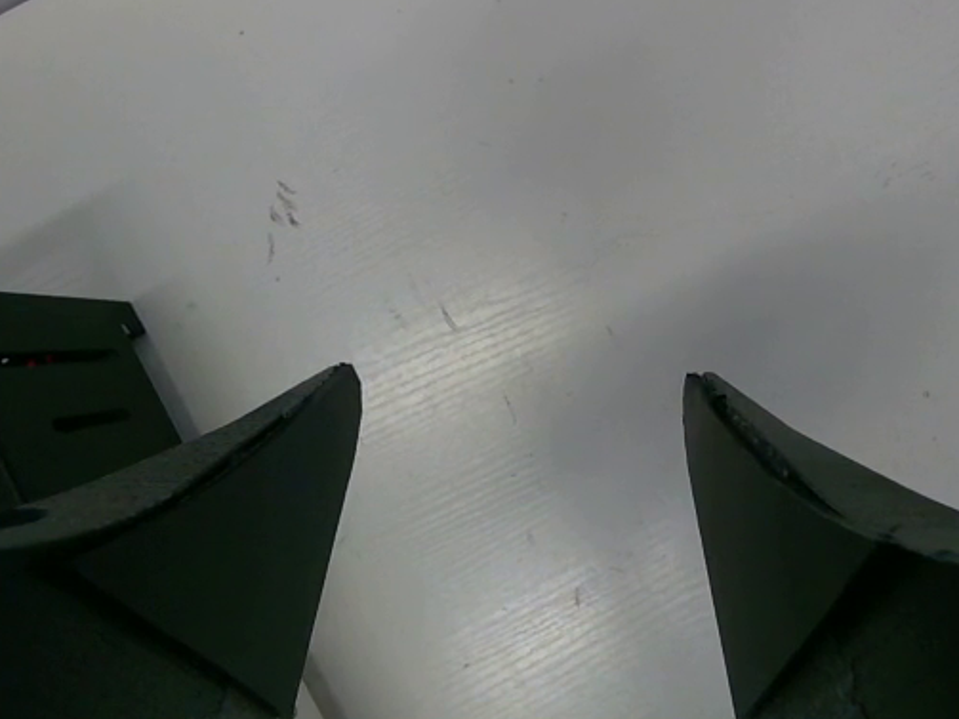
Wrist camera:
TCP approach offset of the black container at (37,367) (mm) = 86
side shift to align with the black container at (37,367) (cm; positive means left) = 20.5
